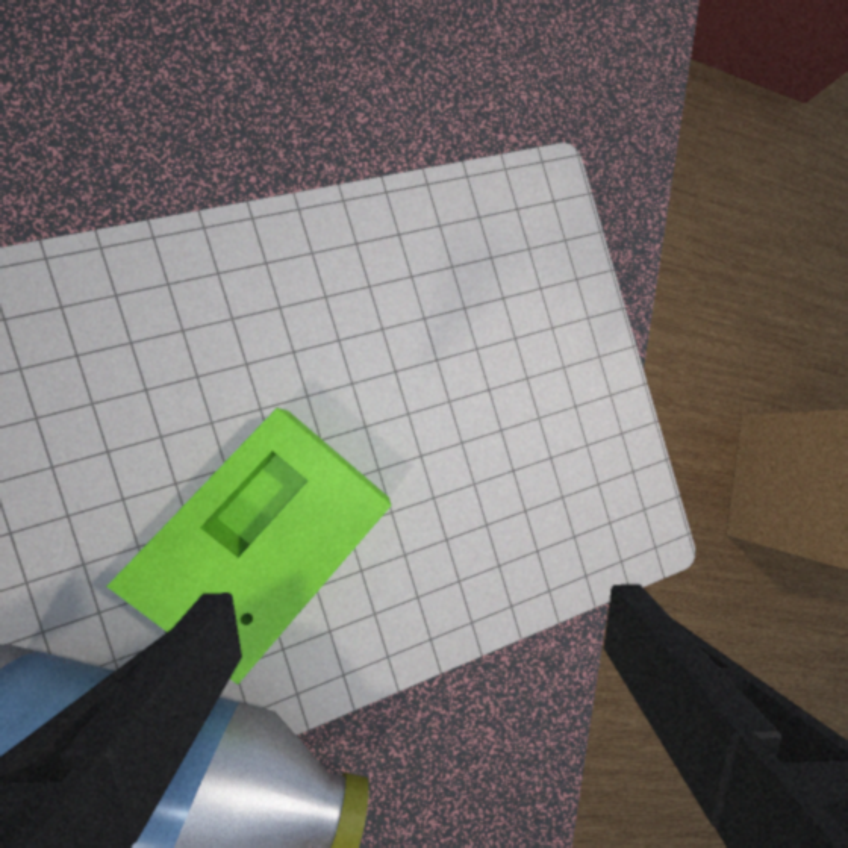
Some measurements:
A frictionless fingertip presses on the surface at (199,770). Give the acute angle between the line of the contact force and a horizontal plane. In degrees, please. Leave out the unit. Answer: 38
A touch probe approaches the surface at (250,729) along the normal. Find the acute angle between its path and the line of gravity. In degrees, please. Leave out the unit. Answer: 86
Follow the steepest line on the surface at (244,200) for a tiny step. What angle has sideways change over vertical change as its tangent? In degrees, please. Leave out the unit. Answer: 87
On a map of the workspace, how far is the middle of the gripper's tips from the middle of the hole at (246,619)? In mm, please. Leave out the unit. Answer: 94
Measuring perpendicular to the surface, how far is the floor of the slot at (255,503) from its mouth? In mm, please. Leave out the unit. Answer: 21
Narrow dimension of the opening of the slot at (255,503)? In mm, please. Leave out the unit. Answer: 26
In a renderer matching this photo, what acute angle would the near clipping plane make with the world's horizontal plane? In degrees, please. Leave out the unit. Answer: 9
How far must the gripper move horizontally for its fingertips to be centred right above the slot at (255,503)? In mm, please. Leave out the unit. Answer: 77
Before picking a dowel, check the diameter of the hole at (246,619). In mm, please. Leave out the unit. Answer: 7
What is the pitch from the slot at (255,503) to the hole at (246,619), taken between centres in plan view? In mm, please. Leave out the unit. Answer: 62
